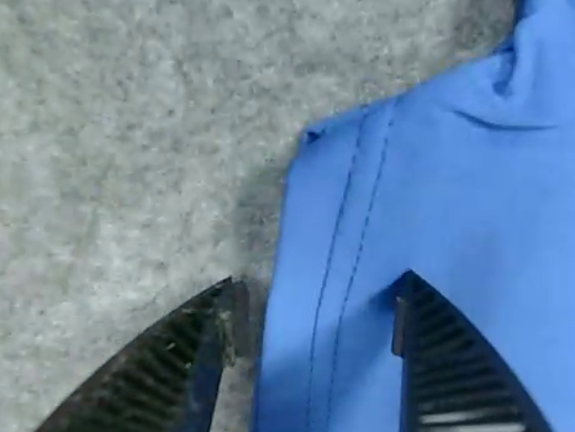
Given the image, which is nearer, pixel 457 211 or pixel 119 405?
pixel 119 405

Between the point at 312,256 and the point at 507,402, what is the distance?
0.157ft

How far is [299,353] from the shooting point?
0.409ft

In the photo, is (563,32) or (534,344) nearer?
(563,32)

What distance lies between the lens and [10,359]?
0.433 feet

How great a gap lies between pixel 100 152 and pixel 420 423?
80 millimetres

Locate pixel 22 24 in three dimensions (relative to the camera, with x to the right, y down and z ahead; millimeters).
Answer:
(-50, -36, 105)

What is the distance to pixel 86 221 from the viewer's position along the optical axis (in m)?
0.121

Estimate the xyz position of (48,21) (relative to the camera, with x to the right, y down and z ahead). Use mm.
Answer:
(-45, -36, 105)

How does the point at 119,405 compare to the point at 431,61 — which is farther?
the point at 431,61

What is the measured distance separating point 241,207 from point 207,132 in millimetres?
18

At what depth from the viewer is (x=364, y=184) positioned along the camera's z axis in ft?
0.378

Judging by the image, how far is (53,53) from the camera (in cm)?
10.7

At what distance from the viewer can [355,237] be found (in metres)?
0.119

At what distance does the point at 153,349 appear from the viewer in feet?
0.345

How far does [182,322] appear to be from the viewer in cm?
11.3

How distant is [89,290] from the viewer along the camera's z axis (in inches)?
5.00

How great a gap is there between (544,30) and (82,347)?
0.398 feet

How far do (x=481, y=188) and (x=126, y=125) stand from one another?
0.244 ft

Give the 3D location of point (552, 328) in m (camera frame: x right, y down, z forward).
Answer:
(0.060, 0.026, 0.128)
